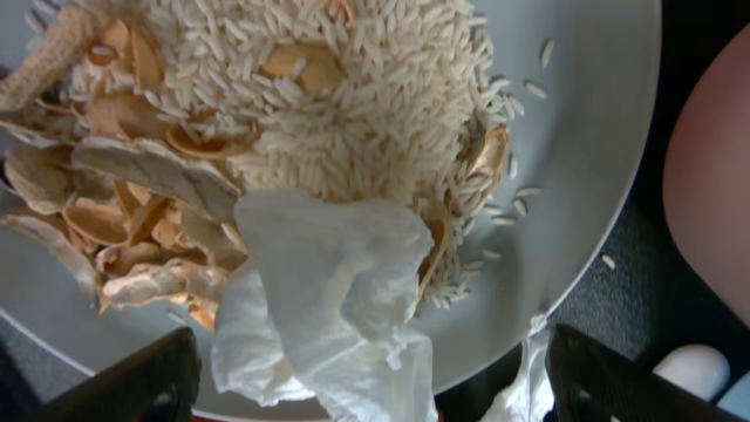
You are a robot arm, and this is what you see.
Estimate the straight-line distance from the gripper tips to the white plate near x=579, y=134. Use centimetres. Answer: 7.9 cm.
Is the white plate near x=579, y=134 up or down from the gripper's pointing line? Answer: Up.
